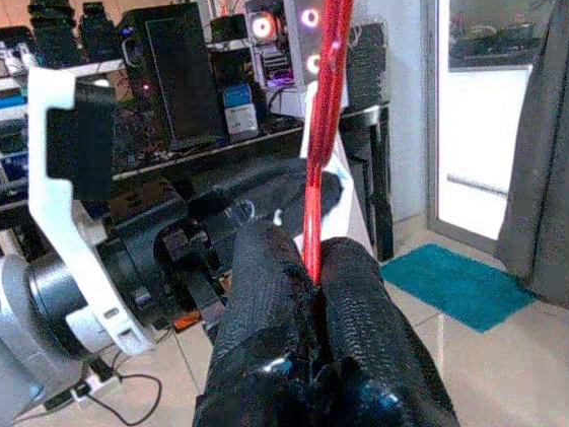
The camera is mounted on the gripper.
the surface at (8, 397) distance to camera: 6.0 inches.
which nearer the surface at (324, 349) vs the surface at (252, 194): The surface at (324, 349).
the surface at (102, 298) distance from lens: 5.9 inches.
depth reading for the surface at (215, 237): 6.6 inches.
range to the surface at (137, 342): 6.3 inches.
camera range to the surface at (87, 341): 6.3 inches.
